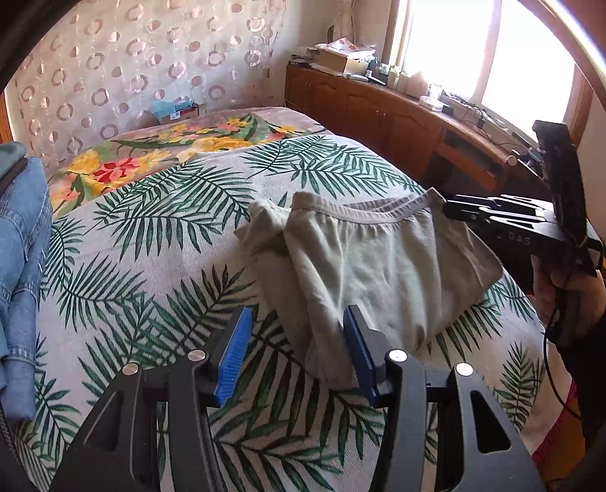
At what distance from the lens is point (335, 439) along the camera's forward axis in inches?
4.00

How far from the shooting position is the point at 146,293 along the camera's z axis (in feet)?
0.475

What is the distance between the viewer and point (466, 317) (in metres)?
0.157

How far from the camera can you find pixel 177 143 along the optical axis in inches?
32.54

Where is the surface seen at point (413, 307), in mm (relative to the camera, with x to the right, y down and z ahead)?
(78, 35, 141)

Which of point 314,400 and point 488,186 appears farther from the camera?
point 488,186

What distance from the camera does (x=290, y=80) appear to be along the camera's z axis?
160.3 cm

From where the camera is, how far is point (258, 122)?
100.2cm

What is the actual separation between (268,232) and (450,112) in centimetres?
152.6

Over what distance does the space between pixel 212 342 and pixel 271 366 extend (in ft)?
0.197

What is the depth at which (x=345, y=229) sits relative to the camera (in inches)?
6.24

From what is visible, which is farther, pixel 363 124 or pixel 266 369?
pixel 363 124

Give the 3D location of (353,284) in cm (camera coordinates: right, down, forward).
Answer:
(3.4, 1.8, 13.9)

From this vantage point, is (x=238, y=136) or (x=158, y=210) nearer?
(x=158, y=210)

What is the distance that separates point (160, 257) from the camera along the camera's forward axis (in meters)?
0.166

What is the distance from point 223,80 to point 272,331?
6.392 ft

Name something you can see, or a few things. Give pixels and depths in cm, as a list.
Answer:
- palm-leaf sheet [159, 227]: 18.6 cm

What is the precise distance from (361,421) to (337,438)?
1.7 cm
